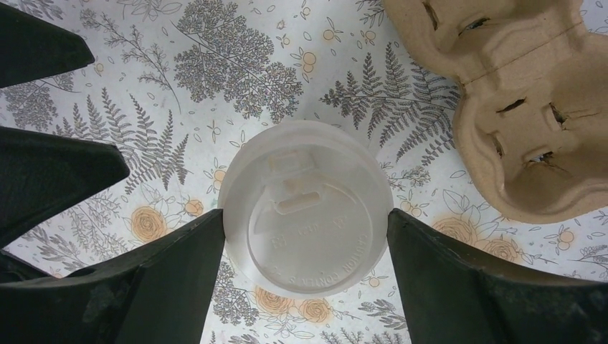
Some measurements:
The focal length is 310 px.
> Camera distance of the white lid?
roughly 5.8 in
